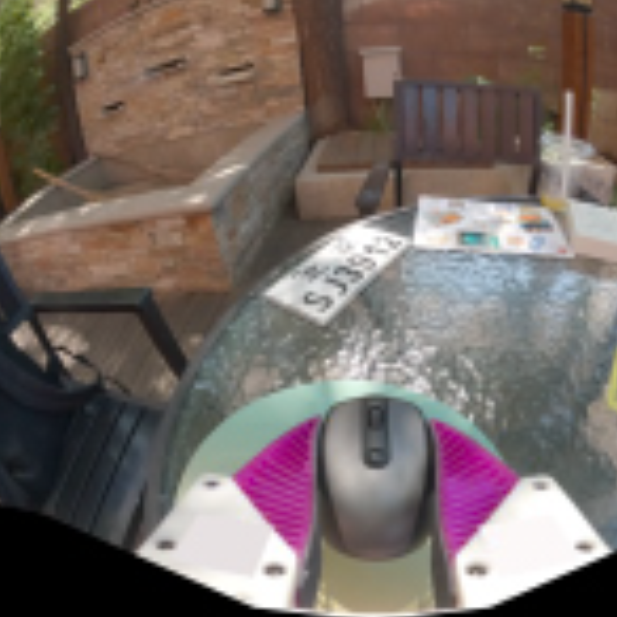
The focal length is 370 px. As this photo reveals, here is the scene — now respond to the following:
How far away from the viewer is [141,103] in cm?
299.1

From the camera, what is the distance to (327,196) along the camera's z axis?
2115mm

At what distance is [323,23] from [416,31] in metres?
0.831

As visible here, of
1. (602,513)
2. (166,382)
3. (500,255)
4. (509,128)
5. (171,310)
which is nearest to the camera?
(602,513)

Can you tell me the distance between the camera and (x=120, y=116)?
3106 mm

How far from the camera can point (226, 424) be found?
280 mm

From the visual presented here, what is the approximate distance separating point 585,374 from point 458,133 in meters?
0.988

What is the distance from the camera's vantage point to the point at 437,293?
1.192 feet

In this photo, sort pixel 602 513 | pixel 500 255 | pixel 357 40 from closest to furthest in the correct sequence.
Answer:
pixel 602 513 → pixel 500 255 → pixel 357 40

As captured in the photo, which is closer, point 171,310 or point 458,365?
point 458,365

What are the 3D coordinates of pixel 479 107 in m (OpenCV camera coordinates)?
(0.509, -0.624, 0.932)

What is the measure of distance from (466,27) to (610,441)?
11.084 feet

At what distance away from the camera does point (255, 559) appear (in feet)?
0.220

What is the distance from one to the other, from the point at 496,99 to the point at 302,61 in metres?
2.177

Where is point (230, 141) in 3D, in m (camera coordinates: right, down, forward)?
(-0.770, -1.504, 3.115)

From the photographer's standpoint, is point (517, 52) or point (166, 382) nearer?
point (166, 382)

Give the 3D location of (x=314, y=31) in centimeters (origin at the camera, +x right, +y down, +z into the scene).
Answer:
(-5.1, -211.7, 227.2)

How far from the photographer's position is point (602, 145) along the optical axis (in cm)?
237.6

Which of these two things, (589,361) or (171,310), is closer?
(589,361)

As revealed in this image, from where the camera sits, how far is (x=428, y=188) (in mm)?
1986

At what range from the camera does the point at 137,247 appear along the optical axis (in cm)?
168.5

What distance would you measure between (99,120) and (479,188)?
3833 mm

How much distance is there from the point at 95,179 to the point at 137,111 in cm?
88.0
